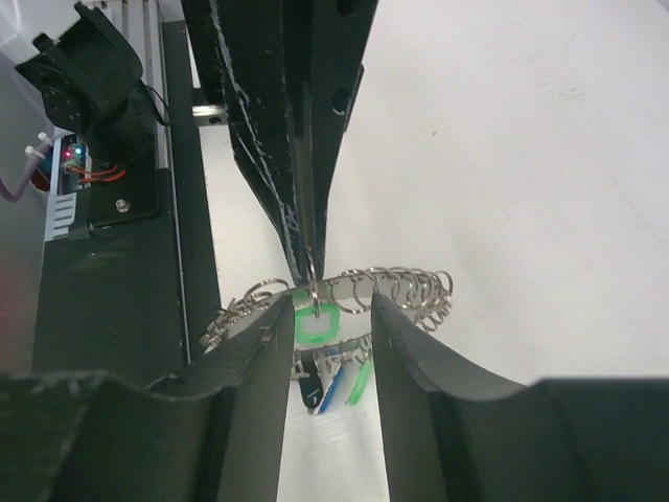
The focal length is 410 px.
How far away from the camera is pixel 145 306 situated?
0.376 m

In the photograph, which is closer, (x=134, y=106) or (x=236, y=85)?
(x=236, y=85)

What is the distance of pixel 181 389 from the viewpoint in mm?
68

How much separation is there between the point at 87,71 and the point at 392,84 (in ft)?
1.124

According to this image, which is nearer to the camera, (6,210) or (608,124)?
(6,210)

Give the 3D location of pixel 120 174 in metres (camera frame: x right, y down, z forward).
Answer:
(-0.231, -0.089, 0.435)

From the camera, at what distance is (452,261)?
1.318ft

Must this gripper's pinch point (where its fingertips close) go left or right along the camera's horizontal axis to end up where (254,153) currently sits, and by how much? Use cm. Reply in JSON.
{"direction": "left", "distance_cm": 3.6}

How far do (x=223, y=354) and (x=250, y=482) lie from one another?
0.094 feet

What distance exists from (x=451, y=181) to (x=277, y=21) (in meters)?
0.359

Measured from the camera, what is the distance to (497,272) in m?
0.397

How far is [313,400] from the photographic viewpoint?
33.7 cm

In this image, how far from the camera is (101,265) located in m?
0.395

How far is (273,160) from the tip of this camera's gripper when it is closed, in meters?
0.060

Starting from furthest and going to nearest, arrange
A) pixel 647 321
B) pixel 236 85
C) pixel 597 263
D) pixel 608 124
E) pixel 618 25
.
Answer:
pixel 618 25
pixel 608 124
pixel 597 263
pixel 647 321
pixel 236 85

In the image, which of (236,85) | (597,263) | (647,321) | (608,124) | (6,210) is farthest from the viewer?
(608,124)

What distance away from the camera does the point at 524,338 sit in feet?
1.203

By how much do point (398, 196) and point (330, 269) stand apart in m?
0.114

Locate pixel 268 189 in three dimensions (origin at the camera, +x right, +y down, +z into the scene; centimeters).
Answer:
(-3.2, -3.2, 19.3)

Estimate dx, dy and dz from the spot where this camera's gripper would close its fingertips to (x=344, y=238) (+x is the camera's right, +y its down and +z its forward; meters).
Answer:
(0.010, -0.035, 0.264)

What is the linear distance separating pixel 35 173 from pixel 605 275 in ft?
2.026

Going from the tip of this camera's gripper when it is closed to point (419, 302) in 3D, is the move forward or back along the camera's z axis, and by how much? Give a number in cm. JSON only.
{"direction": "forward", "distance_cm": 5.9}

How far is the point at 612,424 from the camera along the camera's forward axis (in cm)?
3.1

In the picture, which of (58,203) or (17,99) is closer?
(58,203)

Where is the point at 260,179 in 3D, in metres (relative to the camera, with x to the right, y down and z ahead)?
(-0.036, -0.037, 0.195)

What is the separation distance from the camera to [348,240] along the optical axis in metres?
0.413

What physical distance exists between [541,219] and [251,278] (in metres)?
0.306
